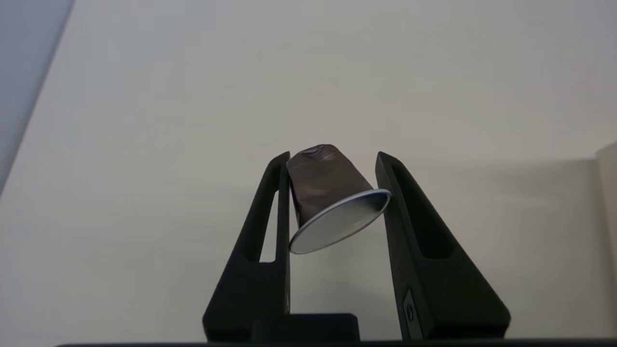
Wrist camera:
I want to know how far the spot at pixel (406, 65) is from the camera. Roughly 19.0cm from the viewpoint.
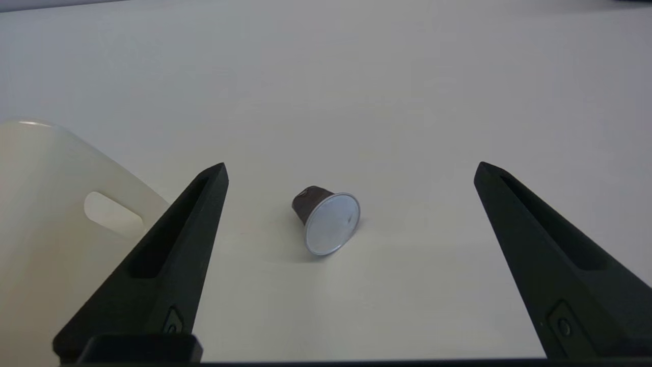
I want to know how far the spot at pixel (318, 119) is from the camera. Roughly 24.3cm from the viewpoint.
